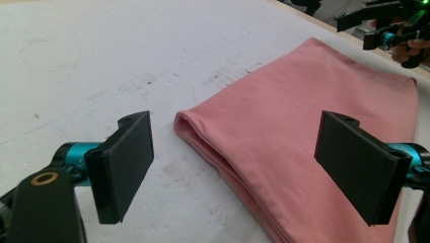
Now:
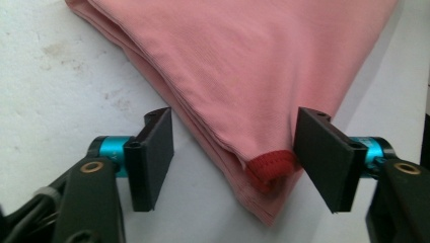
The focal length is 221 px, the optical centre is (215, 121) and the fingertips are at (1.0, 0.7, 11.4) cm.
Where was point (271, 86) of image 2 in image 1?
[339, 207]
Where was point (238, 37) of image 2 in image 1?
[302, 160]
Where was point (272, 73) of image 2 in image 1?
[337, 194]
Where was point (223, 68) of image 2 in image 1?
[298, 191]
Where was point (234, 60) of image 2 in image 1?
[305, 181]
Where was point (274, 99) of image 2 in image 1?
[347, 222]
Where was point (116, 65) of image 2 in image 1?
[213, 182]
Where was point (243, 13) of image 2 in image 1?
[303, 136]
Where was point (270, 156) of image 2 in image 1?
out of view
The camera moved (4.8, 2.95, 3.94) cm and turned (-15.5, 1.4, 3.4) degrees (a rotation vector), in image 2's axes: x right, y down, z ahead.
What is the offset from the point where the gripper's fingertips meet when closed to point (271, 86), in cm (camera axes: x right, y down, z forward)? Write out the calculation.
Same point in image 1: (339, 207)
Lens distortion: small
Without the rotation = (339, 207) rotated by (15.5, -1.4, -3.4) degrees = (328, 136)
Shift in x = 328 - 271 = 57 px
Pixels from centre = 328 - 215 = 113 px
Depth = (focal length * move right - pixels from centre * move ahead) / shift = (221 * 4.8 - 113 * 3.94) / 57 = (1060.8 - 445.22) / 57 = 615.58 / 57 = 10.8 cm
Right of the camera = (x - centre x) * depth / focal length = (271 - 215) * 10.8 / 221 = 2.7 cm
Down from the camera = (y - centre y) * depth / focal length = (86 - 121) * 10.8 / 221 = -1.7 cm
From the fingertips = (right, down, depth) - fingertips = (2.7, -1.7, 10.8) - (1.0, 0.7, 11.4) = (1.7, -2.4, -0.6) cm
Would closing now pinch that exact spot? no
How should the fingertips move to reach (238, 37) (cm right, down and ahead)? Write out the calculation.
Same point in image 1: (302, 160)
Lens distortion: small
Without the rotation = (302, 160) rotated by (15.5, -1.4, -3.4) degrees = (296, 95)
Shift in x = 296 - 238 = 58 px
Pixels from centre = 296 - 215 = 81 px
Depth = (focal length * move right - pixels from centre * move ahead) / shift = (221 * 4.8 - 81 * 3.94) / 58 = (1060.8 - 319.14) / 58 = 741.66 / 58 = 12.8 cm
Right of the camera = (x - centre x) * depth / focal length = (238 - 215) * 12.8 / 221 = 1.3 cm
Down from the camera = (y - centre y) * depth / focal length = (37 - 121) * 12.8 / 221 = -4.9 cm
From the fingertips = (right, down, depth) - fingertips = (1.3, -4.9, 12.8) - (1.0, 0.7, 11.4) = (0.3, -5.6, 1.4) cm
Would closing now pinch that exact spot? no
